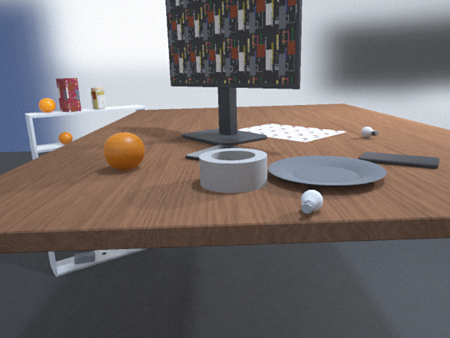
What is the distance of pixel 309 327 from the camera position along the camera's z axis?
1.516m

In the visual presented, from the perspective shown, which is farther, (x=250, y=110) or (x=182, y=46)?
(x=250, y=110)

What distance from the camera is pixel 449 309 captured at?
160.4 centimetres

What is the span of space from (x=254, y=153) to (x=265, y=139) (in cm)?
39.2

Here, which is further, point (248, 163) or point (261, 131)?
point (261, 131)

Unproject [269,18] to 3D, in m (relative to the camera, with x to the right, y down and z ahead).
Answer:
(0.102, -0.342, 0.831)

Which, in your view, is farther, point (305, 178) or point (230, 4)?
point (230, 4)

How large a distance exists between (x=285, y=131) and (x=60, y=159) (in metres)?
0.653

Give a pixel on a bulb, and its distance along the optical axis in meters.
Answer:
(311, 201), 0.470 meters

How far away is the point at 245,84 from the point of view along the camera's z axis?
939 millimetres

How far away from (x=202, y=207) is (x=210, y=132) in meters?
0.603

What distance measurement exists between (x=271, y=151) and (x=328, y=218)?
16.13 inches

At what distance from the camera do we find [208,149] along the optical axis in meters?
0.867

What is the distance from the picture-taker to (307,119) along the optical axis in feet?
4.614

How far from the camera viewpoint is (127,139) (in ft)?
2.313

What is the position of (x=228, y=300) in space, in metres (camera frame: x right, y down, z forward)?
(0.015, 0.616, 1.715)

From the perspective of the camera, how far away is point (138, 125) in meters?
1.373

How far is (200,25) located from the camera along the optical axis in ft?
3.425
